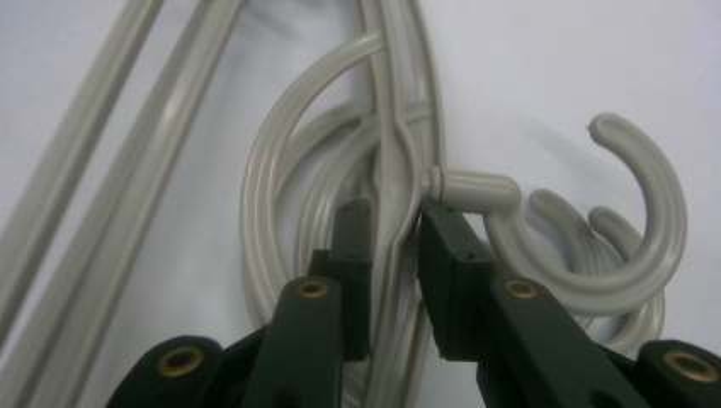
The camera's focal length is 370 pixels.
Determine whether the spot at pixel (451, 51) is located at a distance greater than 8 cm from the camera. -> Yes.
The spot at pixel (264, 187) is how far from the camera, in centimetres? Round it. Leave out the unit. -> 11
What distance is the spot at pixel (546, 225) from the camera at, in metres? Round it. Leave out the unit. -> 0.16
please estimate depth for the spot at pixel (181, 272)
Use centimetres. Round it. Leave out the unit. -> 14
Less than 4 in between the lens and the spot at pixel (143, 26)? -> No.
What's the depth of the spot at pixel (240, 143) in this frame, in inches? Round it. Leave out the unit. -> 6
